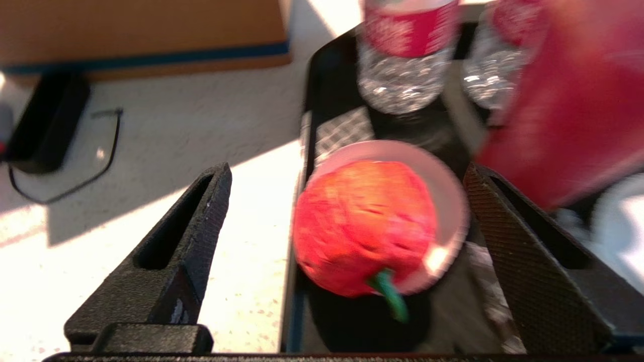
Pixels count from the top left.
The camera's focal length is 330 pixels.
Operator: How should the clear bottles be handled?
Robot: Grip gently and keep upright.
Operator: For this image, determine the depth of the small pale plate at (447, 201). Give it in m.
Robot: 0.233 metres
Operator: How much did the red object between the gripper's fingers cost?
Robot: The photo doesn't show a price, so I can't tell what it cost.
Operator: Which sits in front relative to the camera, the surface at (395, 331) or the surface at (80, 259)?
Robot: the surface at (395, 331)
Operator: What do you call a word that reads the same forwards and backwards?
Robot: A palindrome
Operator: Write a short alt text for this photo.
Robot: A gripper reaches toward a round red object with a green tip on a sunlit surface, with clear bottles nearby.
Operator: Farther one, the surface at (257, 212) or the surface at (444, 279)?
Robot: the surface at (257, 212)
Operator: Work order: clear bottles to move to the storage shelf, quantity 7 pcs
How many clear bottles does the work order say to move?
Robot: The work order says to move 7 pcs.
